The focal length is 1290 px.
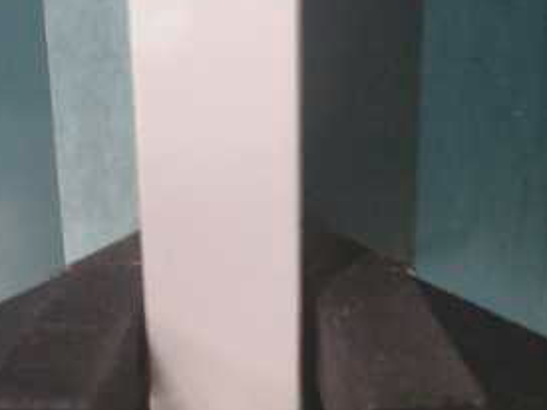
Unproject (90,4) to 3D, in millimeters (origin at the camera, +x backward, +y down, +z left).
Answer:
(-158, -25, 23)

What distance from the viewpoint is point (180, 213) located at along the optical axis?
11.8cm

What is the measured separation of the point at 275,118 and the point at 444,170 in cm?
5.8

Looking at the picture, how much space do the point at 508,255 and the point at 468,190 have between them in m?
0.01

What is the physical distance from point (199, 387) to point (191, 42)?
0.03 m

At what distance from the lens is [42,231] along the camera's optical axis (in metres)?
0.17

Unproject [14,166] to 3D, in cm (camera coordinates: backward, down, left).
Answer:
(-16.7, -0.5, 3.4)

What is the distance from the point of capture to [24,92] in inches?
6.42

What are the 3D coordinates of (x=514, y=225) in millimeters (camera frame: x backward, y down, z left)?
(-171, 3, -32)

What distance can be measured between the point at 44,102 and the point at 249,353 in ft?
0.18

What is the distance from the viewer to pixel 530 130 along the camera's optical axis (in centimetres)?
16.5

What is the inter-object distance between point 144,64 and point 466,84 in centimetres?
6.2

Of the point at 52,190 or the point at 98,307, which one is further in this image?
the point at 52,190

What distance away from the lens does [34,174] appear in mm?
167

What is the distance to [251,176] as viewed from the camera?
0.12 m

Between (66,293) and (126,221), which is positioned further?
(126,221)

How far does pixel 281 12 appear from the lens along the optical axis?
0.362ft

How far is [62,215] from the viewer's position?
170mm

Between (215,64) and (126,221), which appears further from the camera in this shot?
(126,221)

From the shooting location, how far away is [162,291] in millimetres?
120

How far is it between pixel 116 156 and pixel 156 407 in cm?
5.0
